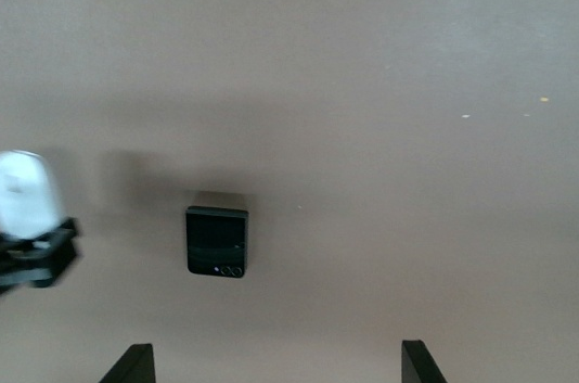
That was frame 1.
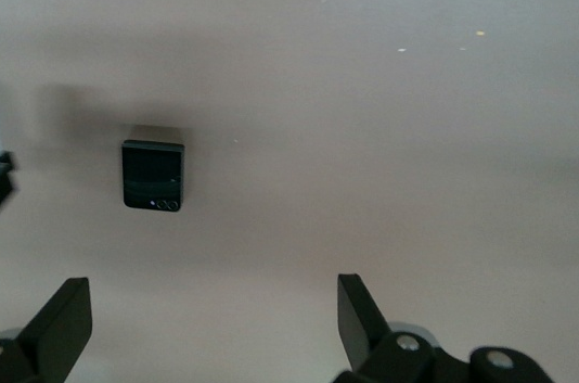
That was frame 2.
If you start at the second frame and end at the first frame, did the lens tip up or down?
up
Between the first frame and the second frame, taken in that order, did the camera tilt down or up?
down
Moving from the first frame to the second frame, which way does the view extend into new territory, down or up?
down
